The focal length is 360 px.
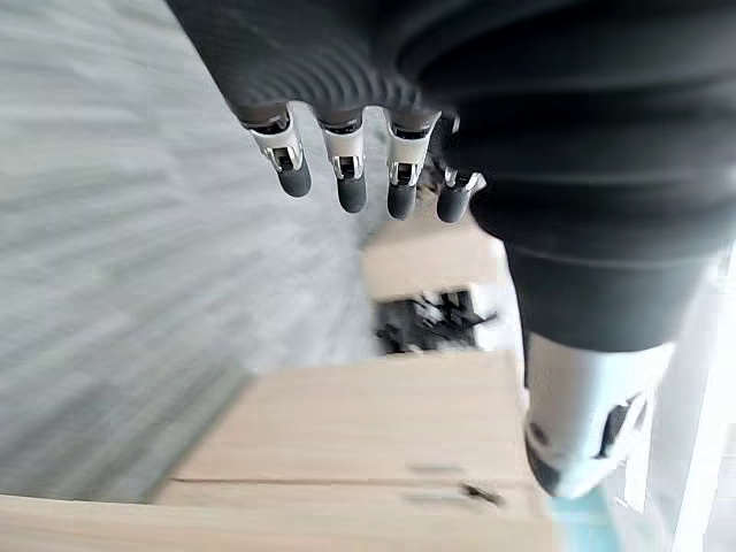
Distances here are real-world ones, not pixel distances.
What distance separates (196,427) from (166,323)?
297 millimetres

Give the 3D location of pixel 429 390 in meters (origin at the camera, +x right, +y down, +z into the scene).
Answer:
(0.126, 0.225, 0.868)

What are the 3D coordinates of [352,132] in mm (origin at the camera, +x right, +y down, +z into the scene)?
(-10, -66, 146)

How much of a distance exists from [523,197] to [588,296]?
0.064 feet

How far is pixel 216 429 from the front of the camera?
921 millimetres

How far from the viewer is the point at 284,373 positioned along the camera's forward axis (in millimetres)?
1077

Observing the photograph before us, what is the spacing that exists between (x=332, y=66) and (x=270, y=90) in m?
0.021

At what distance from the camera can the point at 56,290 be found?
718 millimetres

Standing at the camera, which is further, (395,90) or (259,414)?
(259,414)

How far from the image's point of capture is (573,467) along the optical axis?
8.3cm

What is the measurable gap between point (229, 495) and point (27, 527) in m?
0.499

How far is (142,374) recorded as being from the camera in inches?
34.18

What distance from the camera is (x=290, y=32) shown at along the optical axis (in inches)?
2.59

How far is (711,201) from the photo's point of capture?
49 mm

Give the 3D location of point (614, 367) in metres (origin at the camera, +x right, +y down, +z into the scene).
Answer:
(0.043, 0.013, 0.065)

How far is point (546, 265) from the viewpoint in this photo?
0.062 metres

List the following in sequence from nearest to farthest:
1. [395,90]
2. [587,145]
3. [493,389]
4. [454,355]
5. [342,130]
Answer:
[587,145]
[395,90]
[342,130]
[493,389]
[454,355]

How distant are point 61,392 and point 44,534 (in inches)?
21.51

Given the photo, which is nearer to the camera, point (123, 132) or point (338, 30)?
point (338, 30)

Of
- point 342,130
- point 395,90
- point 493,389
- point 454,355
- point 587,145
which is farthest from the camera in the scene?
point 454,355

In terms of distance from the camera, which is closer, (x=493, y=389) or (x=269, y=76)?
(x=269, y=76)

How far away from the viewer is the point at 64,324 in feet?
2.372
